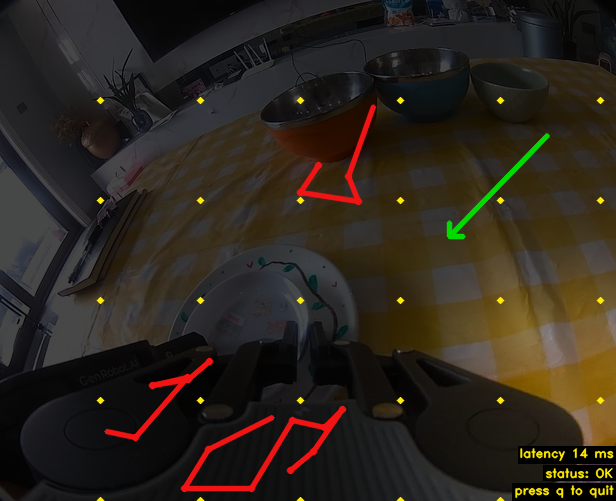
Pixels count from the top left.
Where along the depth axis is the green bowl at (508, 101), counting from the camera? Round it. 19 cm
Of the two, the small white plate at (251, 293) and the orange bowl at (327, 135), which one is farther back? the orange bowl
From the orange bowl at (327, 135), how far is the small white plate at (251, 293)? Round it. 15 cm
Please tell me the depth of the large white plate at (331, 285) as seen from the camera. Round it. 17 cm
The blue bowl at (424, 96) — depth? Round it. 23 cm
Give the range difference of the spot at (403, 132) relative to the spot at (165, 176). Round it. -20 cm
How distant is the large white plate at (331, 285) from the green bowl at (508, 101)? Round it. 25 cm
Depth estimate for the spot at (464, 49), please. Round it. 96 cm
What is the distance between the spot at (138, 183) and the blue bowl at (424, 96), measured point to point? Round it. 56 cm
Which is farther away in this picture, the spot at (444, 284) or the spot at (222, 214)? the spot at (222, 214)
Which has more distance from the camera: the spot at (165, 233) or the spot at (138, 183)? the spot at (138, 183)
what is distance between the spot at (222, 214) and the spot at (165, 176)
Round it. 26 cm
